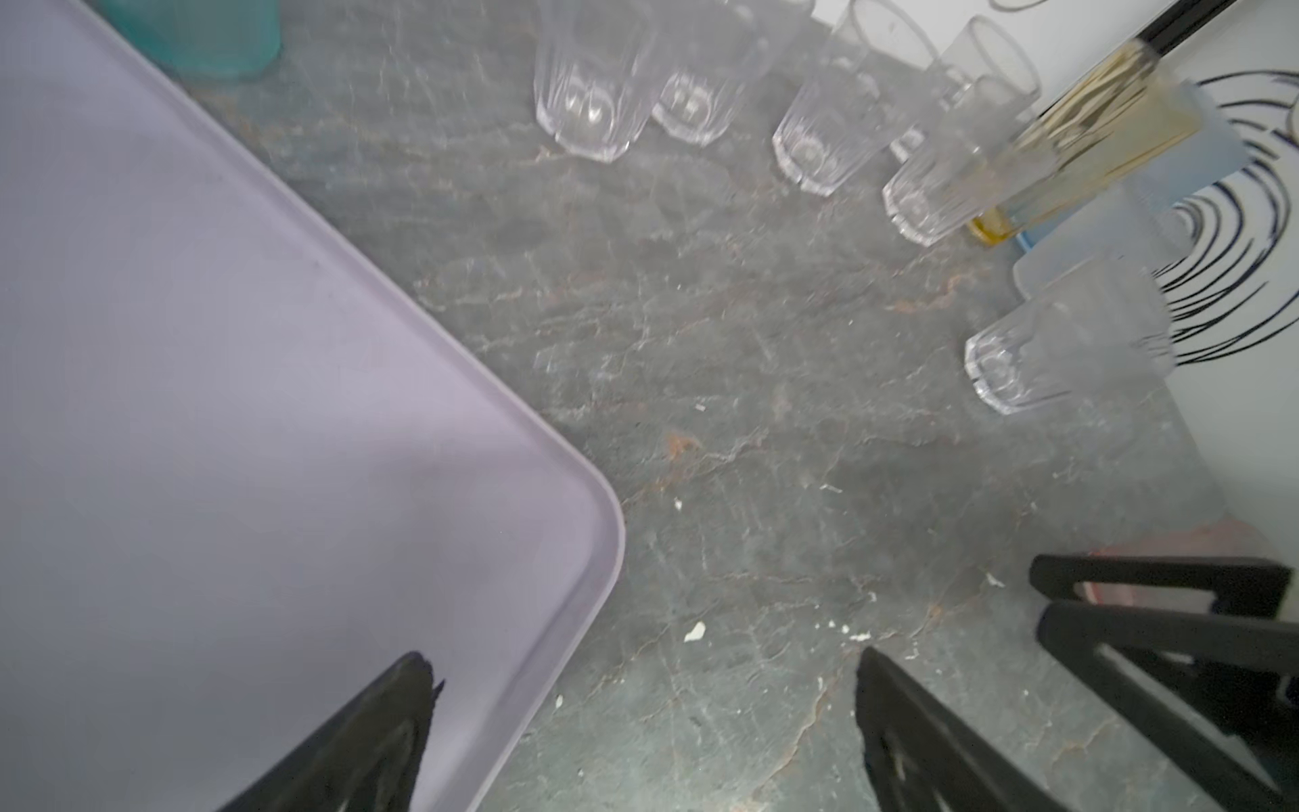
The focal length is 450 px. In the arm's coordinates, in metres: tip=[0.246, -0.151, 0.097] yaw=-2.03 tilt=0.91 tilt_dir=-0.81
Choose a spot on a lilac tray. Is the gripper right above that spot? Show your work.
Lilac tray: at (291, 500)
Where the gripper would land: (539, 640)
Offset right in the image ≈ -0.091 m
Offset up in the image ≈ 0.045 m
Image right, in the arm's axes = (cos(yaw), sin(yaw)) = (cos(-2.03), sin(-2.03)) = (-0.443, -0.896)
Image up, in the arm's axes = (-sin(yaw), cos(yaw)) = (0.896, -0.443)
Move = offset right × image right + offset up × image up = -0.091 × (-0.443, -0.896) + 0.045 × (0.896, -0.443) = (0.081, 0.062) m
Goal = tip + move = (0.246, -0.151) + (0.081, 0.062) = (0.327, -0.089) m
Distance to move = √(0.081² + 0.062²) = 0.102 m
Lined up (within 0.02 m)? 0.102 ≥ 0.02, so no
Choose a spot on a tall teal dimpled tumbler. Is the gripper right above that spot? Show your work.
Tall teal dimpled tumbler: at (205, 38)
Where the gripper would land: (539, 640)
Offset right in the image ≈ -0.164 m
Offset up in the image ≈ 0.230 m
Image right, in the arm's axes = (cos(yaw), sin(yaw)) = (cos(-2.03), sin(-2.03)) = (-0.443, -0.896)
Image up, in the arm's axes = (-sin(yaw), cos(yaw)) = (0.896, -0.443)
Move = offset right × image right + offset up × image up = -0.164 × (-0.443, -0.896) + 0.230 × (0.896, -0.443) = (0.279, 0.045) m
Goal = tip + move = (0.246, -0.151) + (0.279, 0.045) = (0.525, -0.106) m
Distance to move = √(0.279² + 0.045²) = 0.283 m
Lined up (within 0.02 m)? 0.283 ≥ 0.02, so no
